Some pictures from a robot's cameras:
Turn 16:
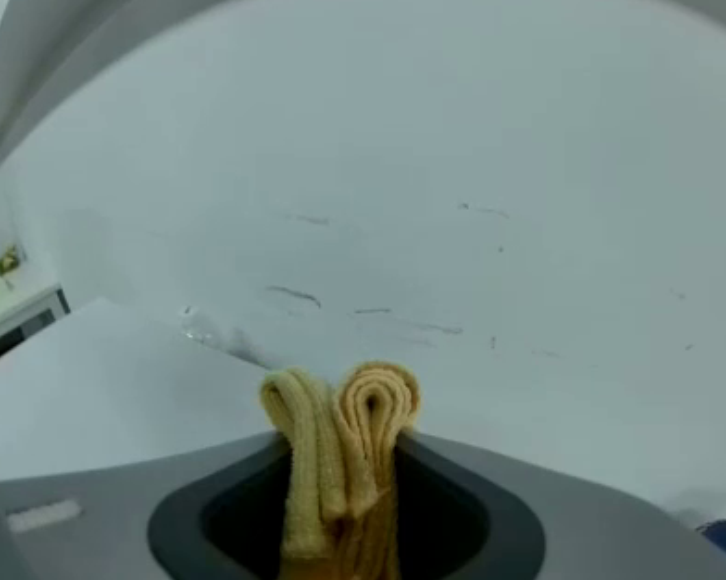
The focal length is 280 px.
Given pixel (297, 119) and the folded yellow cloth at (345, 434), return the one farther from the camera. Pixel (297, 119).
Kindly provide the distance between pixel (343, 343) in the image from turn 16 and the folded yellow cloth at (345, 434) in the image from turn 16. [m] 0.262 m.
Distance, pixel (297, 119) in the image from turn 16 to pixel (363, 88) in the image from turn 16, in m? 0.074 m.
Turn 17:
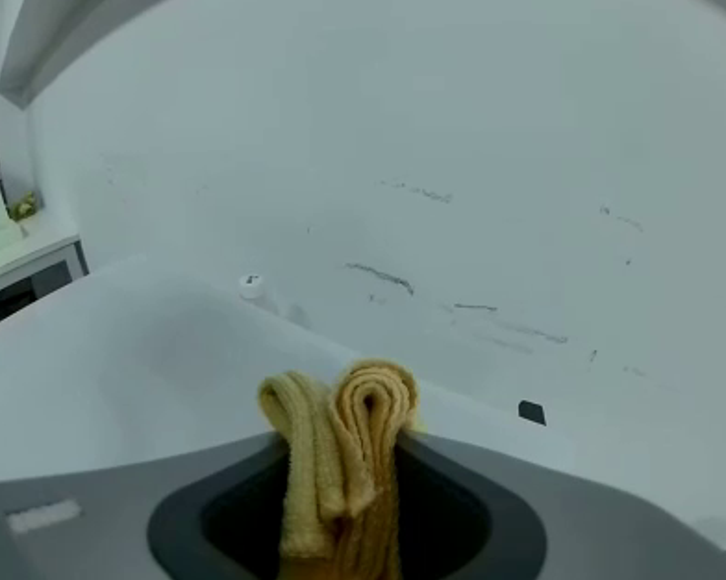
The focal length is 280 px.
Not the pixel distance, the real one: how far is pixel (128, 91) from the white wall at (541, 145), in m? 0.666 m.
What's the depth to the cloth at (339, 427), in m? 0.083 m.
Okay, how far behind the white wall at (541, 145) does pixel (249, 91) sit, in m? 0.087 m.
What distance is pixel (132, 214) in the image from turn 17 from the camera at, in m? 0.500 m.
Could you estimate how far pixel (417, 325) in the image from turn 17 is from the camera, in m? 0.308 m.
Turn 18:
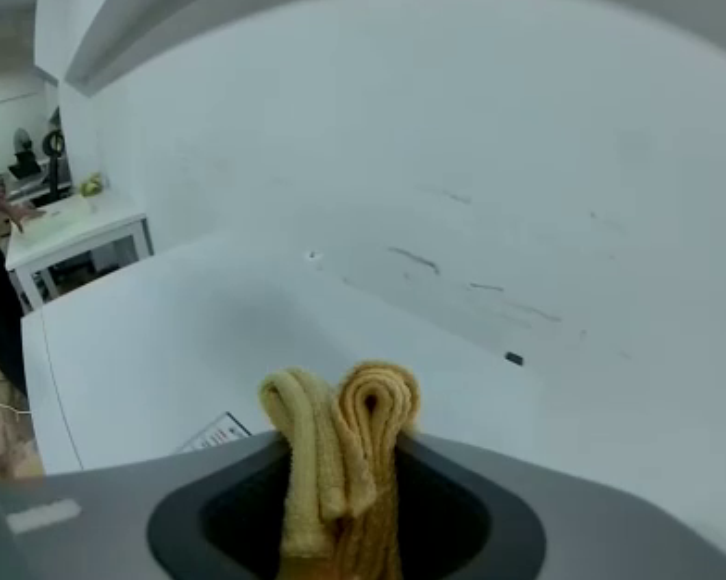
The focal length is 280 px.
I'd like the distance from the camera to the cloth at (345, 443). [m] 0.080 m.
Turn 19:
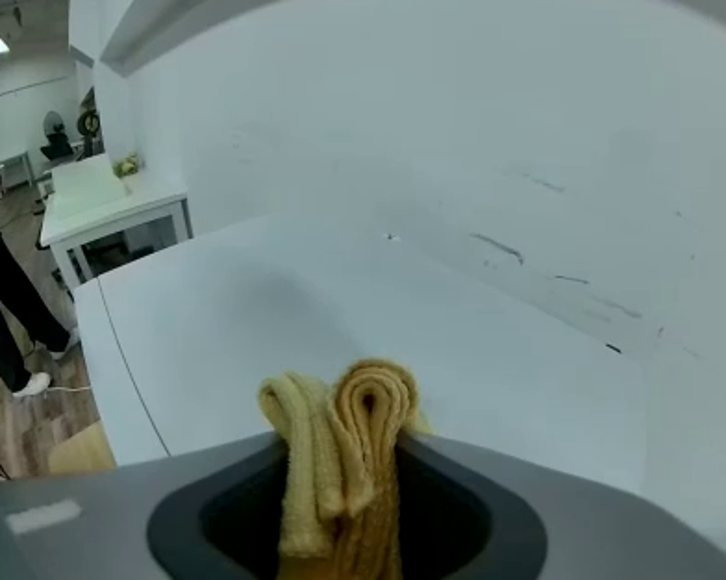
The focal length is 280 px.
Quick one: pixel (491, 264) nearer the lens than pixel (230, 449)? No.
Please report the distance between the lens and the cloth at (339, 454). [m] 0.079 m.
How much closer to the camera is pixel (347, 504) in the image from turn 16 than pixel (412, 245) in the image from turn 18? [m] 0.307 m.
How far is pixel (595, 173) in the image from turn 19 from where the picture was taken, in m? 0.248 m.
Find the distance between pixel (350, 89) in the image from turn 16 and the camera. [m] 0.224 m.
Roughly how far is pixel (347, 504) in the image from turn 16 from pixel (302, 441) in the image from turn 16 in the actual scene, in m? 0.025 m.
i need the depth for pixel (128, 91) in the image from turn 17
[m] 0.368 m.
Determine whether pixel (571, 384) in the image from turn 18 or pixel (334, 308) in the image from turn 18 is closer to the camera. Pixel (334, 308) in the image from turn 18.
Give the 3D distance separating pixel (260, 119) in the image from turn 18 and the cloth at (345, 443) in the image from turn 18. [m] 0.545 m.
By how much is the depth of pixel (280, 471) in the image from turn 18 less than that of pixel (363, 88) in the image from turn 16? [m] 0.147 m.
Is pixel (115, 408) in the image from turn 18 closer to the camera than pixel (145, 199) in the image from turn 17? Yes.
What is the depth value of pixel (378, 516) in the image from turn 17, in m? 0.077 m.
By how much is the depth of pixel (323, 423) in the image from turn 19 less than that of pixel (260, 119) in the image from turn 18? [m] 0.365 m.
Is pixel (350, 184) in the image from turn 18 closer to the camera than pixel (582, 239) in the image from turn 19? No.
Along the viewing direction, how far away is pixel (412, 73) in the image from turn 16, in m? 0.202 m.
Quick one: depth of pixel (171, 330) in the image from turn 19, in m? 0.169 m.
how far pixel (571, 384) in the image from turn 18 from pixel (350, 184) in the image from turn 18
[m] 0.416 m.
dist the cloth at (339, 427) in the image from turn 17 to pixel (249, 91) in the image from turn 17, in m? 0.365 m.
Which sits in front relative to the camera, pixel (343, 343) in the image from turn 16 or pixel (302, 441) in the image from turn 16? Pixel (302, 441) in the image from turn 16.
